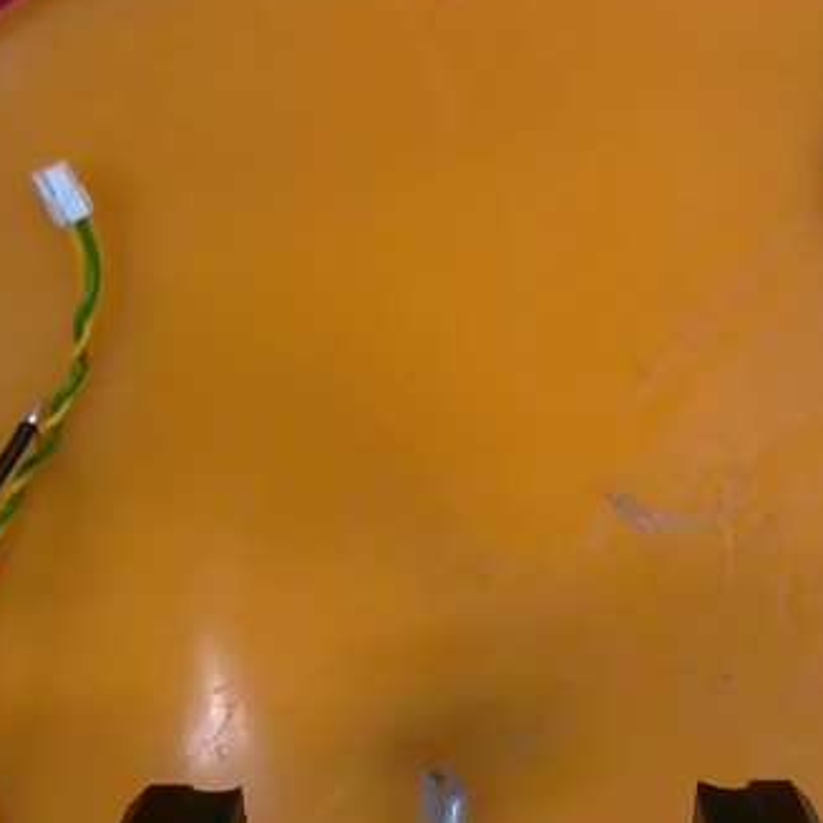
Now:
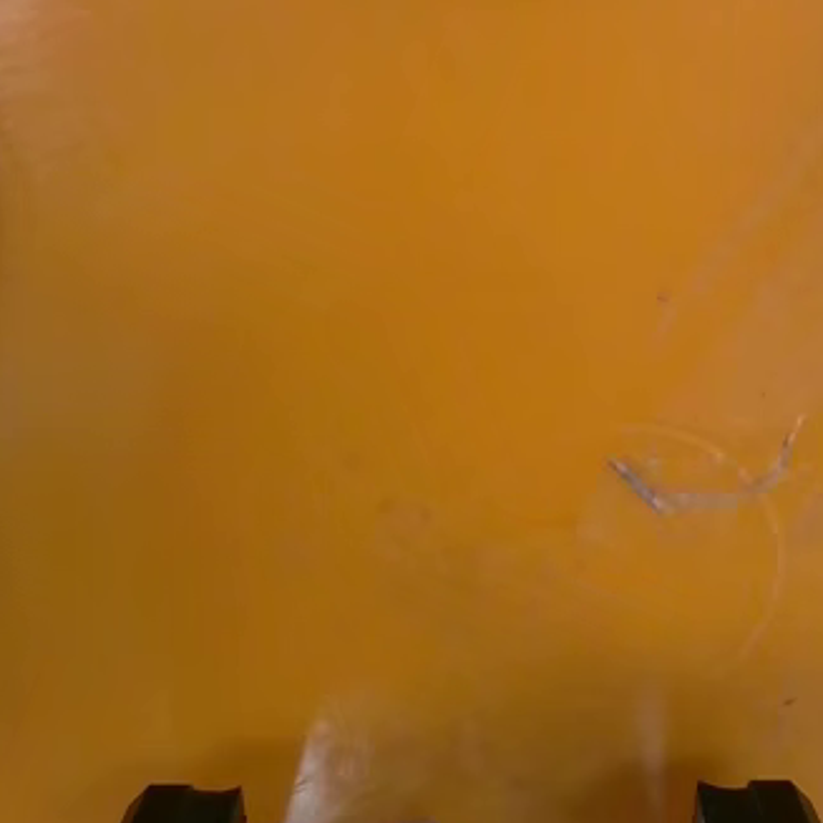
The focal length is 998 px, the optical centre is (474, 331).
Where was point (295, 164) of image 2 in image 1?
[375, 257]
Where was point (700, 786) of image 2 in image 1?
on the gripper
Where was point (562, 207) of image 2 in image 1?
[578, 296]
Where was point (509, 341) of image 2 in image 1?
[531, 394]
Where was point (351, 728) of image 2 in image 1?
[389, 688]
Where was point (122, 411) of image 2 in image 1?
[225, 438]
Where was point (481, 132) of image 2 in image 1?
[520, 238]
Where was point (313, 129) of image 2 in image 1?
[390, 231]
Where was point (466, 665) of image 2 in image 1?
[483, 640]
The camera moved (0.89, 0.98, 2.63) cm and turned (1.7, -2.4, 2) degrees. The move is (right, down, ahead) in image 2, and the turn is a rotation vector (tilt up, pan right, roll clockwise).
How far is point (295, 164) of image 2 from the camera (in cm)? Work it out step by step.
In image 1: (375, 257)
Lens distortion: small
Corrected for the turn = (375, 257) rotated by (-1.7, 2.4, -2) degrees = (415, 290)
Shift in y = 290 - 164 = 126 px
Pixels from centre = 290 - 331 = -41 px
Depth = (focal length * move down - pixels from centre * move ahead) / shift = (998 * 0.98 - (-41) * 2.63) / 126 = (978.04 - (-107.83)) / 126 = 1085.87 / 126 = 8.6 cm
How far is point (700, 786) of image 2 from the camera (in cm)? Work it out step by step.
In image 1: it moves with the camera, so can't triangulate
Estimated depth ≈ 10.3 cm
